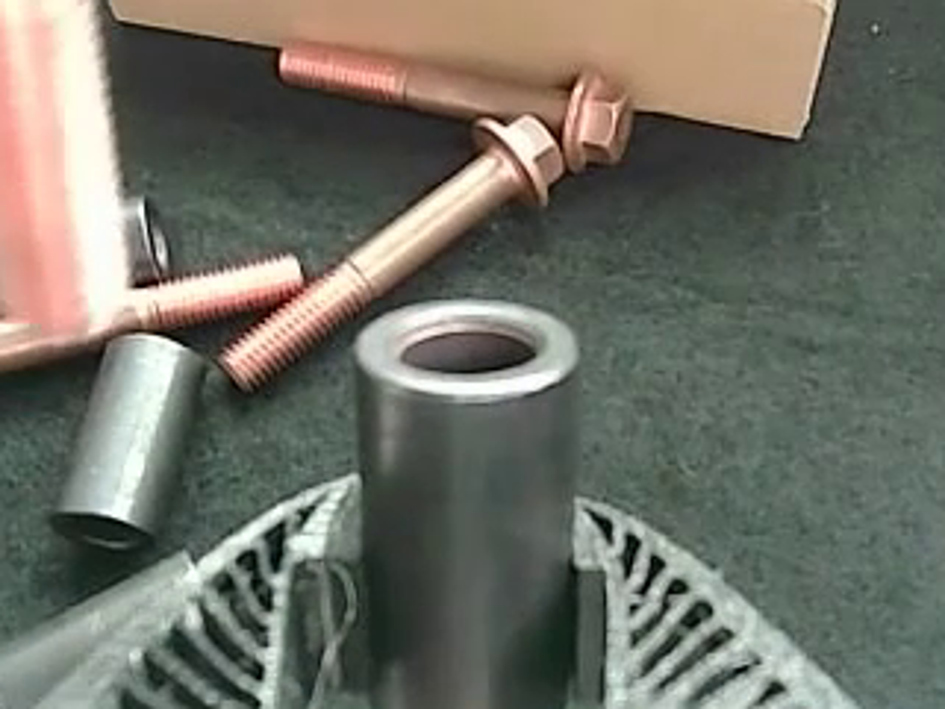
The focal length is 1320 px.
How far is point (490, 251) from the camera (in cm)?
26.0
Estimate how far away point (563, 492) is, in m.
0.116
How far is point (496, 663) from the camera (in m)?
0.118
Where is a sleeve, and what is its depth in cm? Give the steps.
Pixel: (463, 616)
Opposite edges: (363, 526), (572, 526)
Size in the image = 572 − 363 = 209 px
Physical size ≈ 1.8 cm
Depth = focal length × physical size / size in the image = 1320 × 1.8 / 209 = 11.4 cm
